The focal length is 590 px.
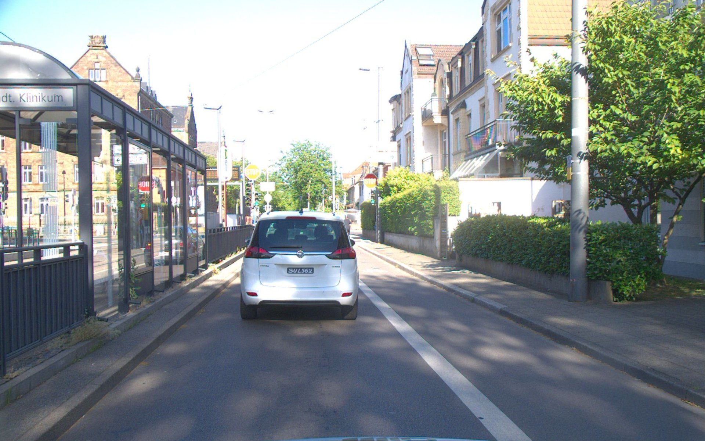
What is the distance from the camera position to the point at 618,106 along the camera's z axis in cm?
1073

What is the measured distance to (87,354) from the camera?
6.01 metres

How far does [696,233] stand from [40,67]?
13761 mm

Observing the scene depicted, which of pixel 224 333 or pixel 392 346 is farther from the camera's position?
pixel 224 333

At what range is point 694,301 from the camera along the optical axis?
9.15 meters

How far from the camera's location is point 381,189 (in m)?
34.4

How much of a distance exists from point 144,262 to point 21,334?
3815 mm

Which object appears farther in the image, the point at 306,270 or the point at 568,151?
the point at 568,151

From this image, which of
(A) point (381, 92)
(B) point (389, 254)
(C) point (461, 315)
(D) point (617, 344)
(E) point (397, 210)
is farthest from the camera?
(A) point (381, 92)

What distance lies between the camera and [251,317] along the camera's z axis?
8.83 metres

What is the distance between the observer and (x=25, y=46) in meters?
6.59

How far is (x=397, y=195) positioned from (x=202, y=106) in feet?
32.8

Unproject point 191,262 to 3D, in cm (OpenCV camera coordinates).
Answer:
(-354, 92, 1257)

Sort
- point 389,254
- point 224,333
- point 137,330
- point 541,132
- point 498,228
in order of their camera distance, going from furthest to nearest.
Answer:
point 389,254 > point 498,228 > point 541,132 > point 224,333 > point 137,330

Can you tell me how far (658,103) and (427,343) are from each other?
5476 millimetres

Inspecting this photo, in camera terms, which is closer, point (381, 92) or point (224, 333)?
point (224, 333)

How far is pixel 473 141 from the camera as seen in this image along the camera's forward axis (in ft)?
112

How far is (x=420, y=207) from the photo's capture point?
77.4 ft

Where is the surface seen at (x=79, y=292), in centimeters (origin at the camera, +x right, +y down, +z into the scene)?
(-299, 77, 635)

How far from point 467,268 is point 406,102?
30.4m

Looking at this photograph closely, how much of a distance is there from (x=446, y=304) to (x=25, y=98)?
7447mm

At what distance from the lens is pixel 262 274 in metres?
8.34

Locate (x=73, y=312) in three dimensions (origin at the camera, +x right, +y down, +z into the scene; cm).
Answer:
(-293, 94, 611)
